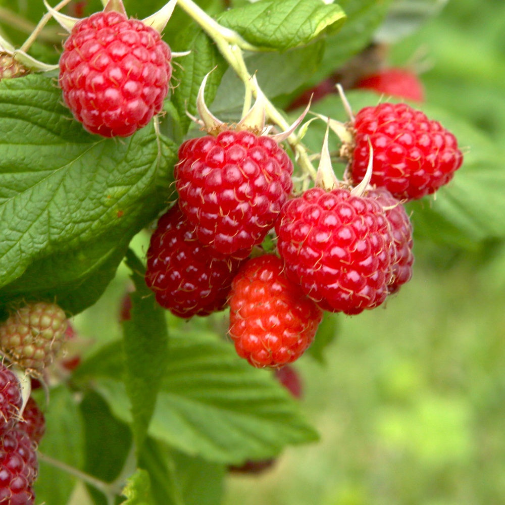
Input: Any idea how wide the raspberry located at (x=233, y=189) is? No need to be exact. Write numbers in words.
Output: Two centimetres.
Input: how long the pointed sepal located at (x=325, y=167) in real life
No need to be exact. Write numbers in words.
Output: One centimetre.
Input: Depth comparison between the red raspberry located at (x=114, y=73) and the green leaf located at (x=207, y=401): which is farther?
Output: The green leaf.
